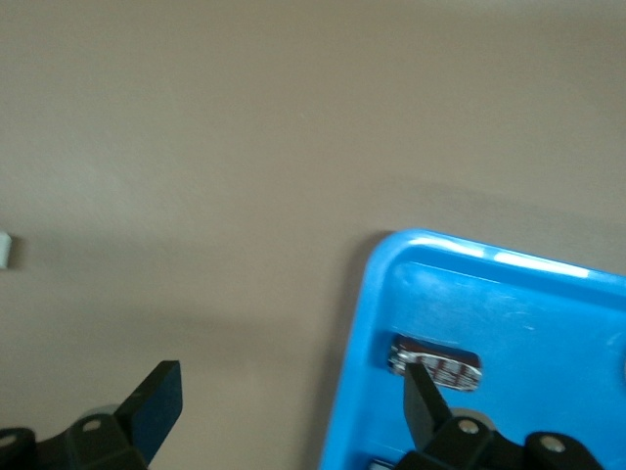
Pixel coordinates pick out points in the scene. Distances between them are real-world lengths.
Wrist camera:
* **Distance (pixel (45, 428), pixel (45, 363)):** 0.05 m
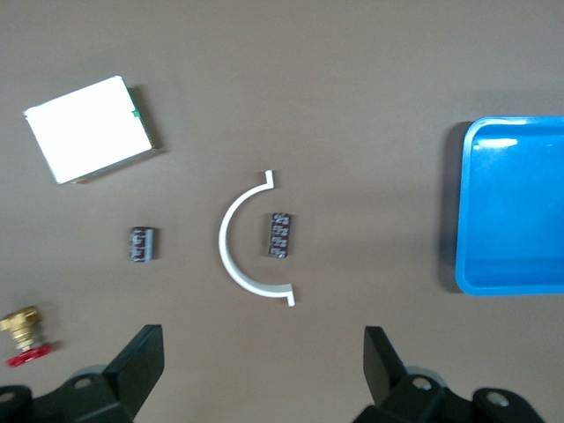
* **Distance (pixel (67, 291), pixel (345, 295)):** 0.42 m
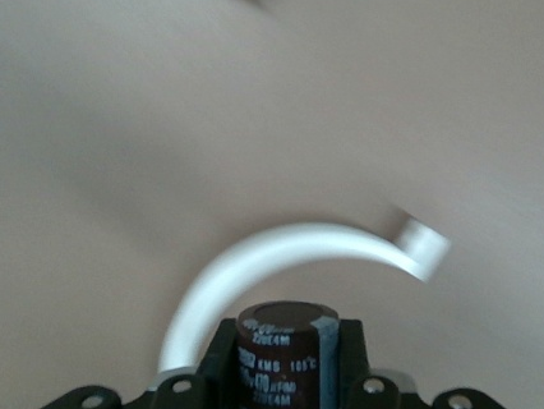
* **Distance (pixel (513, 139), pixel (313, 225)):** 0.12 m
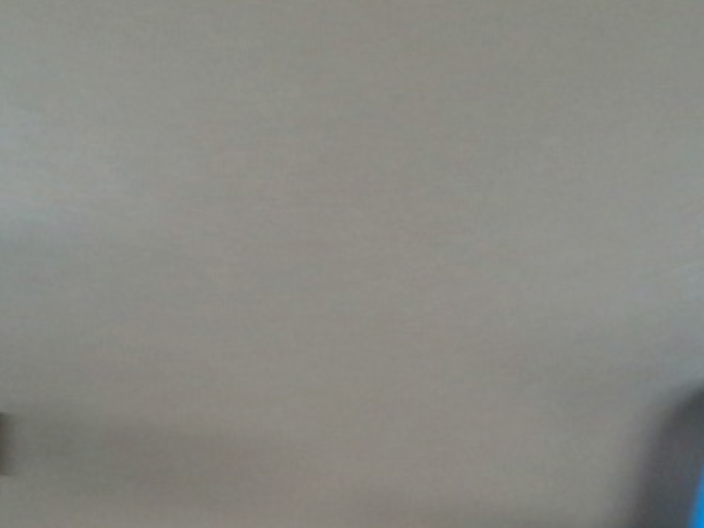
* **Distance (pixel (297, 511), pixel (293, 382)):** 0.05 m
